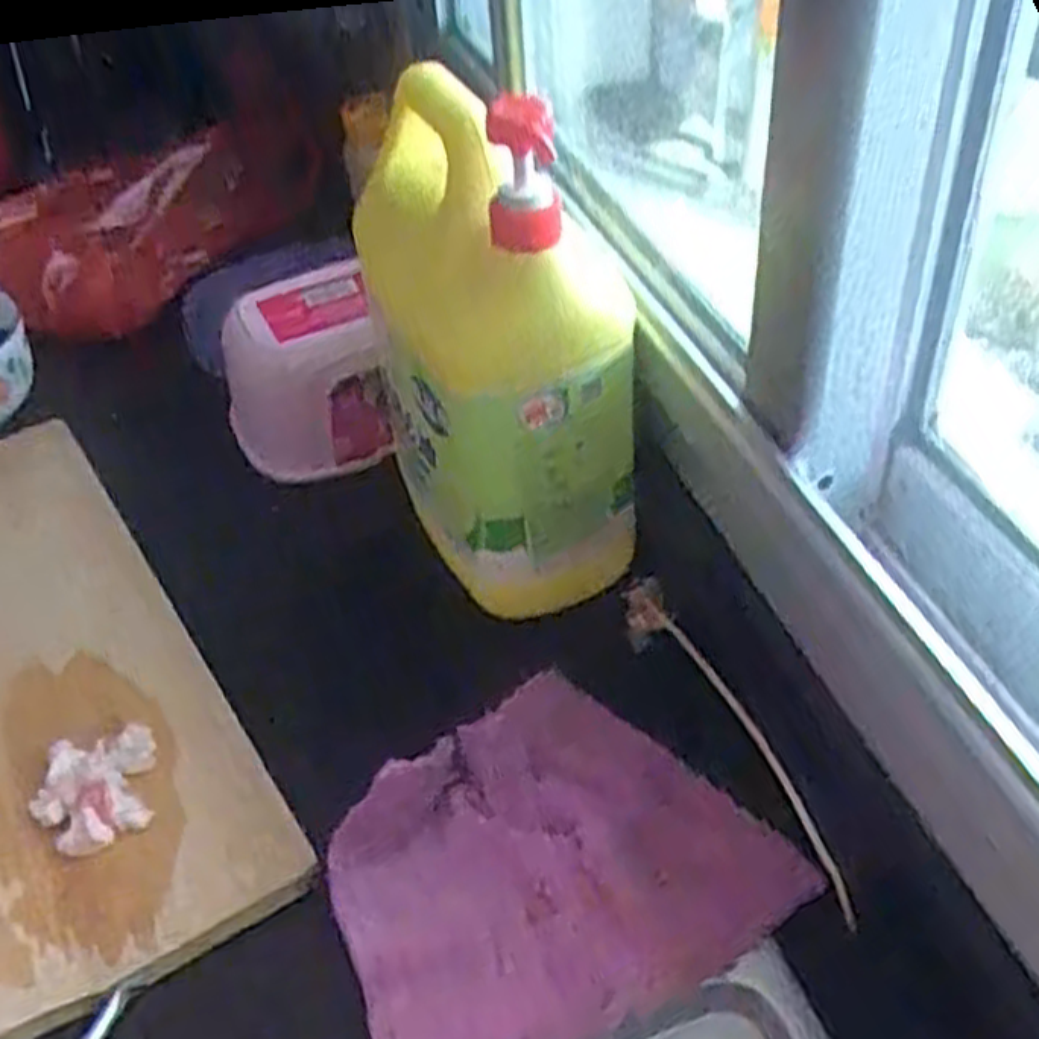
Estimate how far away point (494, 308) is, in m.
0.54
